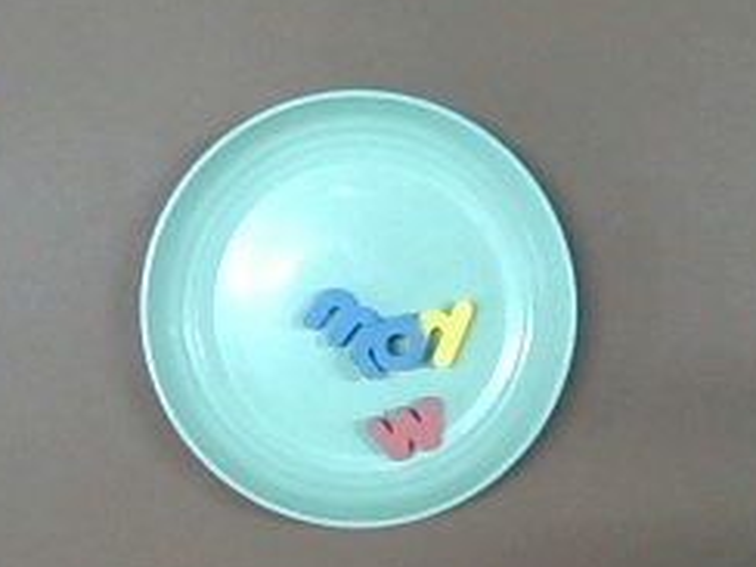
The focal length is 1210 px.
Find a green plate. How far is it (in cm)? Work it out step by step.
Pixel: (264, 193)
Edge pixels: (140, 309), (577, 309)
Size in the image = 577 − 140 = 437 px
True size ≈ 20.0 cm
Distance from the camera = focal length × true size ÷ size in the image = 1210 × 20.0 ÷ 437 = 55.4 cm
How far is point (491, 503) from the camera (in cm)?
58.4
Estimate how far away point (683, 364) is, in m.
0.575
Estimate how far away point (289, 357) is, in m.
0.574
